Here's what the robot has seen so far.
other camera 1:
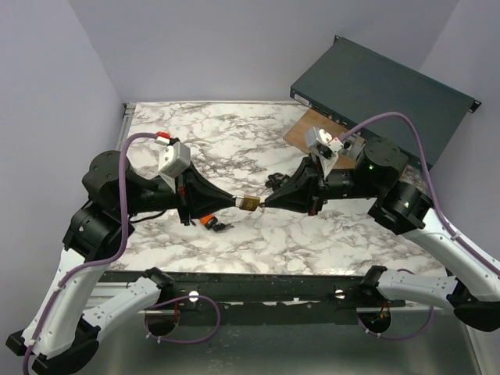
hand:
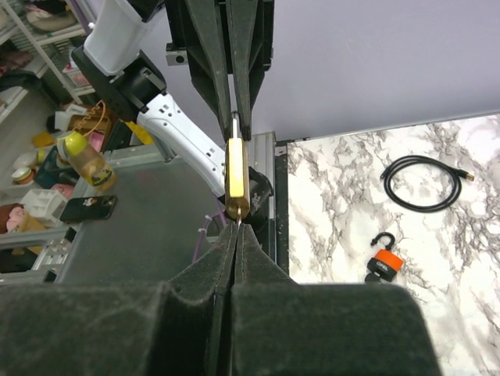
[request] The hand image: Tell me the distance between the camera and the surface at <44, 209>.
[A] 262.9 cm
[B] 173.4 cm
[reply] B
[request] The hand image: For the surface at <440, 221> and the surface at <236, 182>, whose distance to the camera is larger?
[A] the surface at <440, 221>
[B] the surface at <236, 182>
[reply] A
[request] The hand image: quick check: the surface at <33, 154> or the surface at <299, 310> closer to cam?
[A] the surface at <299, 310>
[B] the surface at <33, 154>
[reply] A
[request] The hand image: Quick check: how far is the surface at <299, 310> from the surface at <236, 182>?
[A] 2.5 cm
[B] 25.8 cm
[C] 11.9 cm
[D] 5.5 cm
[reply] C
